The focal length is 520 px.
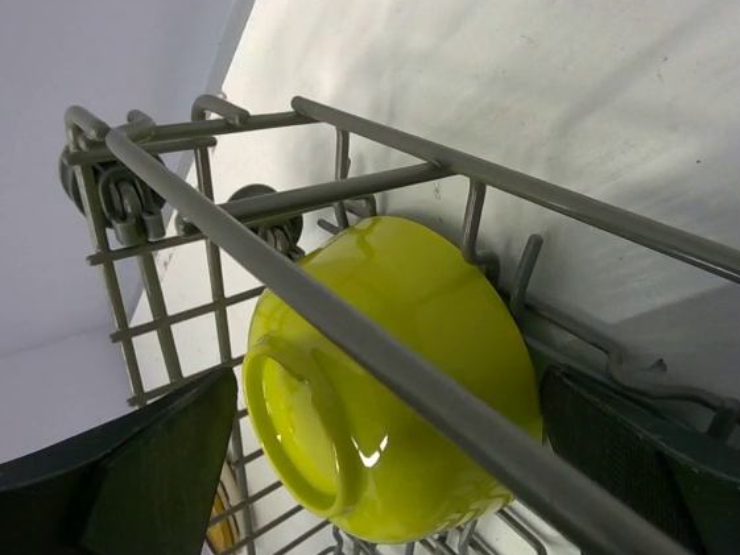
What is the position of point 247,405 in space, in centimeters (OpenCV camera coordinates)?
(-4.1, 4.3, 17.6)

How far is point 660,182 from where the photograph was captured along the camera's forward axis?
0.349 ft

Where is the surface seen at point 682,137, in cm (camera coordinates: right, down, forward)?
(6.2, -2.8, 10.0)

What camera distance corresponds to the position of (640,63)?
103 millimetres

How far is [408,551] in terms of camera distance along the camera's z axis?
0.240 metres

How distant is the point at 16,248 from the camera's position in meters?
0.438

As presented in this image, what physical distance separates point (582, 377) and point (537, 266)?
31 mm

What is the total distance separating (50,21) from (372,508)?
24.6 cm

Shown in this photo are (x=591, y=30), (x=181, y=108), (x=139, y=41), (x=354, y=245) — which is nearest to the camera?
(x=591, y=30)

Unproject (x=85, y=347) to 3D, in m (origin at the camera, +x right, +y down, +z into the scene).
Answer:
(-0.446, 0.110, 0.822)

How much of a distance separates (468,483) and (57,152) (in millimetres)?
325

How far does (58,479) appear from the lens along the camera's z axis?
0.232ft

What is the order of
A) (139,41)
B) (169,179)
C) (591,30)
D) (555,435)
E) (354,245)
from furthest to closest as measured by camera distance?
1. (139,41)
2. (354,245)
3. (555,435)
4. (591,30)
5. (169,179)

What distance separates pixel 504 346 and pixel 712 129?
6.6 centimetres

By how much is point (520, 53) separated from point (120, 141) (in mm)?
91

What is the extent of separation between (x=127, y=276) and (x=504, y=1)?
58.6cm

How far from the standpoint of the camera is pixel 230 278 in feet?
1.115

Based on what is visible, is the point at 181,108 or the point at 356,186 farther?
the point at 181,108

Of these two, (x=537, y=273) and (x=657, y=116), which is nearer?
(x=657, y=116)

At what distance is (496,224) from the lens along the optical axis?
0.472ft

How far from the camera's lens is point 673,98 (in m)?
0.100

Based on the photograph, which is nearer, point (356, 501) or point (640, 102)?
point (640, 102)

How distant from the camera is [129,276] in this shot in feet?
1.999
